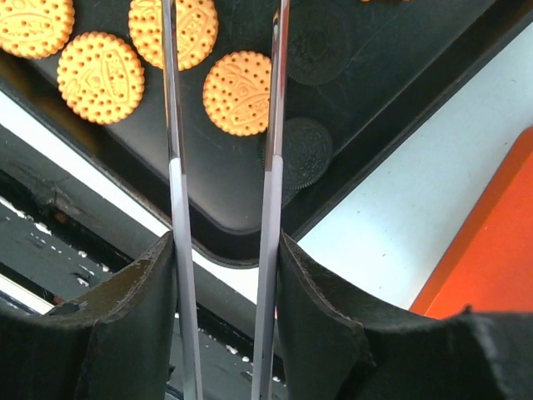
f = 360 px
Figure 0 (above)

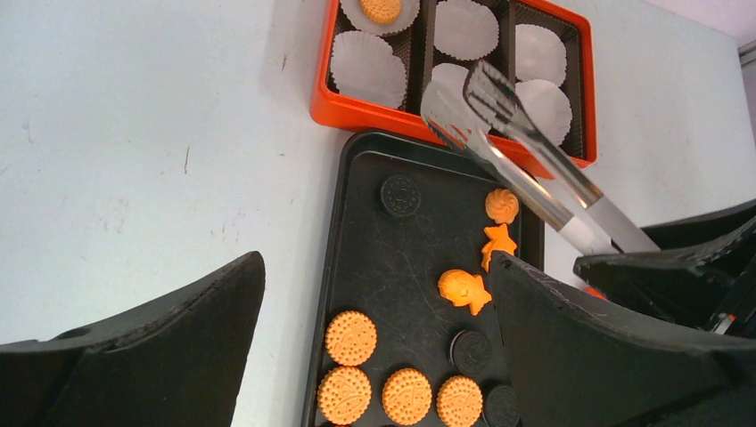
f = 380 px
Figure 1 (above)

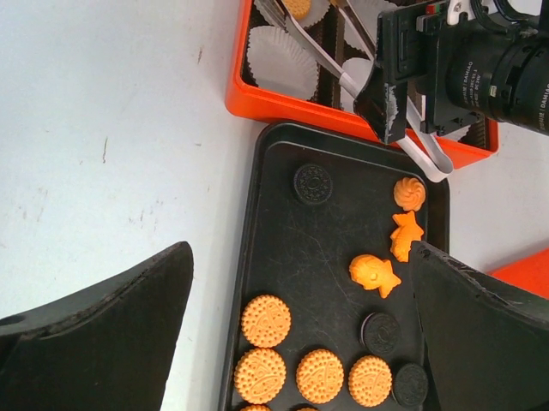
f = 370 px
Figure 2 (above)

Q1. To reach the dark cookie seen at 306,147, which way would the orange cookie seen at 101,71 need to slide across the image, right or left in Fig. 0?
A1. right

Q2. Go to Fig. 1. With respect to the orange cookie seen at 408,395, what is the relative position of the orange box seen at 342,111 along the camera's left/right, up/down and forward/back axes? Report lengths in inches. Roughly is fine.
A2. left: 2 in; up: 10 in; forward: 0 in

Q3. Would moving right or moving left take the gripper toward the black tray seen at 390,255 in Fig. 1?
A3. right

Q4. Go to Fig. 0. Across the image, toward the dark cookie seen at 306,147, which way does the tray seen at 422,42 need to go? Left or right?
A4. left

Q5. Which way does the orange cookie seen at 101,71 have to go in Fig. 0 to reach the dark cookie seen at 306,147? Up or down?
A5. down

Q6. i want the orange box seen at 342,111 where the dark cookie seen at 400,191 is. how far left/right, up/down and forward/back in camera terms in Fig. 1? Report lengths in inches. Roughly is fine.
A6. right: 2 in; down: 3 in; forward: 2 in

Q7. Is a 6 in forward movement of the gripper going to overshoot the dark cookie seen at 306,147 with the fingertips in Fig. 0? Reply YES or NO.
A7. YES

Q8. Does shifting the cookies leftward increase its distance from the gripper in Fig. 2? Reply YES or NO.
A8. YES

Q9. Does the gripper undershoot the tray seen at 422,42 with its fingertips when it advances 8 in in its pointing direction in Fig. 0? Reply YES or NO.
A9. NO

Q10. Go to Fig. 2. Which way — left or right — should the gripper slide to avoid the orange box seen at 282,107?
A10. right

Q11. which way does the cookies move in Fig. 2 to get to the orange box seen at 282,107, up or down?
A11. up

